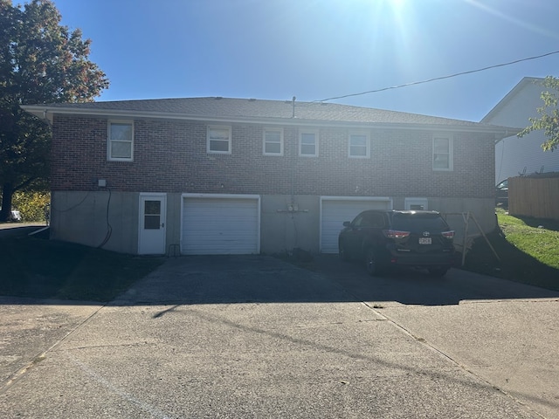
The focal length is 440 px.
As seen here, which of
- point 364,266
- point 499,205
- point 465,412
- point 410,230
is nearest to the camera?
point 465,412

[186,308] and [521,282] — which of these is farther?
[521,282]

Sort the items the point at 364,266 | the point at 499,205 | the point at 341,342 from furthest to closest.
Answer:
1. the point at 499,205
2. the point at 364,266
3. the point at 341,342

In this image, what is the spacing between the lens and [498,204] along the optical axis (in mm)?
24844

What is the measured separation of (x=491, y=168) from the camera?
663 inches

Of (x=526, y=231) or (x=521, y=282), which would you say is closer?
(x=521, y=282)

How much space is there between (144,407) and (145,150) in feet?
40.7

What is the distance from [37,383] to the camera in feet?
13.5

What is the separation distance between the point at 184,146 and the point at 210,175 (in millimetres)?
1314

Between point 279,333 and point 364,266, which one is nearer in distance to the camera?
point 279,333

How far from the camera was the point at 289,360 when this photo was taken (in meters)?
4.82

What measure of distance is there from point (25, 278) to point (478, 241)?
13.5 m

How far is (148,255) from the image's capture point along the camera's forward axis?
48.7 ft

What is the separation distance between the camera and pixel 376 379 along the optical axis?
4293 millimetres

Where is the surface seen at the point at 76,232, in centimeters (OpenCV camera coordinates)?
(-676, 77, 1459)

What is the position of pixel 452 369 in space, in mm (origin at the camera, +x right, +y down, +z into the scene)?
(1792, 1665, 4555)

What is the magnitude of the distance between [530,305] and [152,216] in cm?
1149

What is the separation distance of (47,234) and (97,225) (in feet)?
10.8

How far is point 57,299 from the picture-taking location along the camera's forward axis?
790 centimetres

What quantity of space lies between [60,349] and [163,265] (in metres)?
7.37

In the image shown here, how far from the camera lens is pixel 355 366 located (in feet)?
15.2

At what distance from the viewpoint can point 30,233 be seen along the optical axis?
55.8ft

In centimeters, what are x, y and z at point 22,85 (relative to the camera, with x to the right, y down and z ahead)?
(-1523, -737, 2597)
